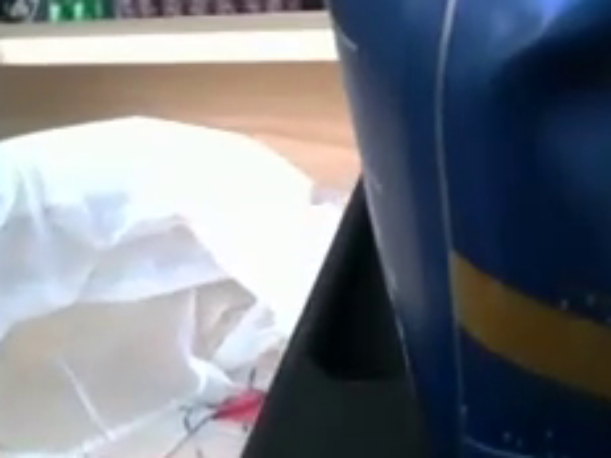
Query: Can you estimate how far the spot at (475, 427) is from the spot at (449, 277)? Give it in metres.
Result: 0.013 m.
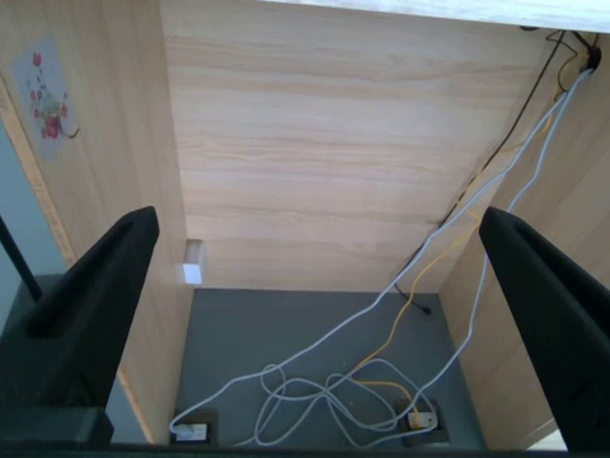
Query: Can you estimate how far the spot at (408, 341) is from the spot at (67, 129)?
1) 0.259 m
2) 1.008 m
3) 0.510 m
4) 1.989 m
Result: 2) 1.008 m
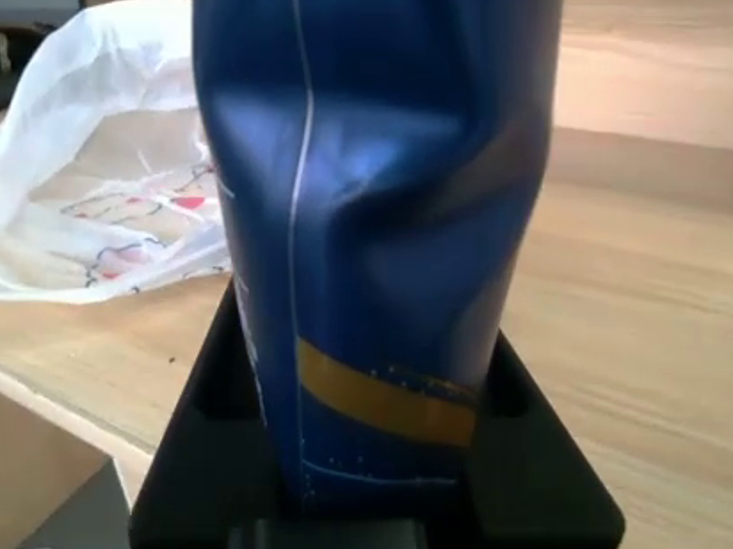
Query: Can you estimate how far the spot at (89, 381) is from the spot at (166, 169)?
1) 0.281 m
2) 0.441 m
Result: 1) 0.281 m
